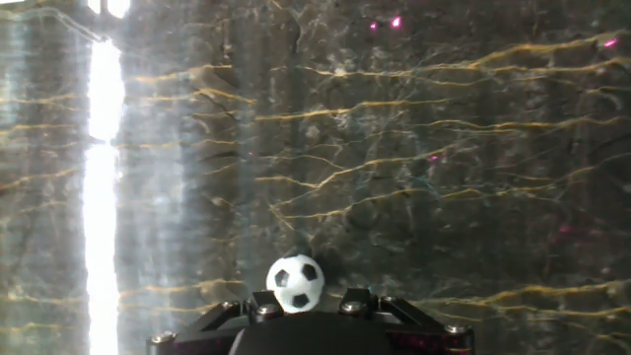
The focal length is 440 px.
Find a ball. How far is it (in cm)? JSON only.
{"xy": [295, 282], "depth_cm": 26.4}
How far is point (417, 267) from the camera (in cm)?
28.6
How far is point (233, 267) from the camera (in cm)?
30.7
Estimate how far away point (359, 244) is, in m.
0.292
